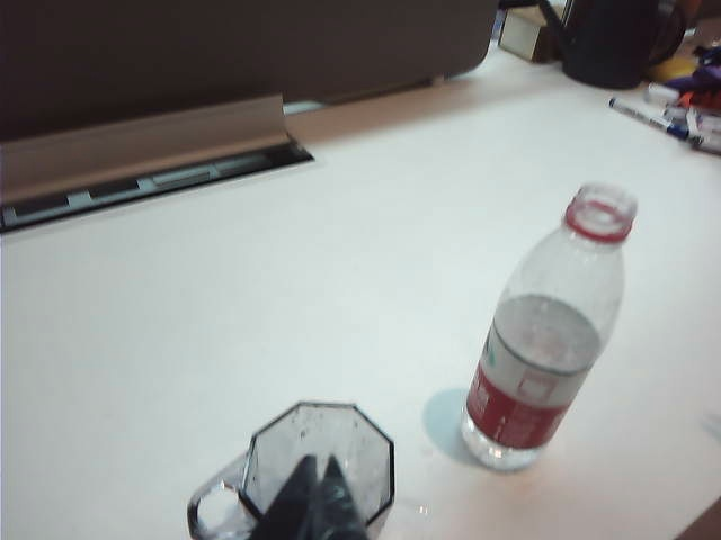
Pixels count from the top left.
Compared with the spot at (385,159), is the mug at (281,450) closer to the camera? Yes
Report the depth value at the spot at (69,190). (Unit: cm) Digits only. 60.8
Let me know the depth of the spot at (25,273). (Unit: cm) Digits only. 50.0
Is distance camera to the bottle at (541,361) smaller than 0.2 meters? No
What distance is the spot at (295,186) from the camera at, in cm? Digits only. 64.7
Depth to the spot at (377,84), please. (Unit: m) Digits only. 0.829
